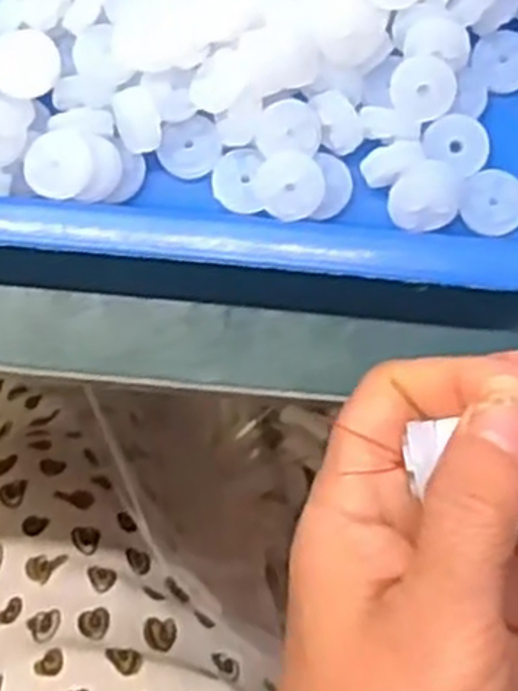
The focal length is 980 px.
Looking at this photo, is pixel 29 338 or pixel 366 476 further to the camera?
pixel 29 338

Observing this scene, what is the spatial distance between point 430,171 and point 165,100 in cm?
8.6

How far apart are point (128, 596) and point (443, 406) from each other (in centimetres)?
34.1

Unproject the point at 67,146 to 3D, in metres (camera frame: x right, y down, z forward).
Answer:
(-0.059, -0.061, 0.294)

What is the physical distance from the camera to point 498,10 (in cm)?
31.0

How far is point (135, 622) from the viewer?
536mm

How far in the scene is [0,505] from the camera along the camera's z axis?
1.921 ft

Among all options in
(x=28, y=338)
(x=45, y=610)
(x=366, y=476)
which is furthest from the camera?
(x=45, y=610)

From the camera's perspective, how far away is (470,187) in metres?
0.304

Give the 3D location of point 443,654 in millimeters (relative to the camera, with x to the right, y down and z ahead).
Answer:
(37, 61, 212)

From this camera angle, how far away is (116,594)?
1.799ft

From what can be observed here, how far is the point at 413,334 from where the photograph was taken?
31.1 cm

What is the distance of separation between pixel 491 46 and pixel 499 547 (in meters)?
0.172

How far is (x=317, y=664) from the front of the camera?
0.225 meters

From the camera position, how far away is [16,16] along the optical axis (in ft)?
1.009

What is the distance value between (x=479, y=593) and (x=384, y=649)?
2.3cm

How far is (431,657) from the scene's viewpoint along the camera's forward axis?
0.698 ft

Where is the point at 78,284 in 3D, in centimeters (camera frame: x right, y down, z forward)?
(-5.7, -2.0, 31.2)

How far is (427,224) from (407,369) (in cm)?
6.3

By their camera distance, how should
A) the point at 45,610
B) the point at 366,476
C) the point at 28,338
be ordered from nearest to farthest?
the point at 366,476 < the point at 28,338 < the point at 45,610

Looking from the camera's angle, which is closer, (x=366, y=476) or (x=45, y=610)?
(x=366, y=476)

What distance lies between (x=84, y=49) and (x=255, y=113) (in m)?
0.061
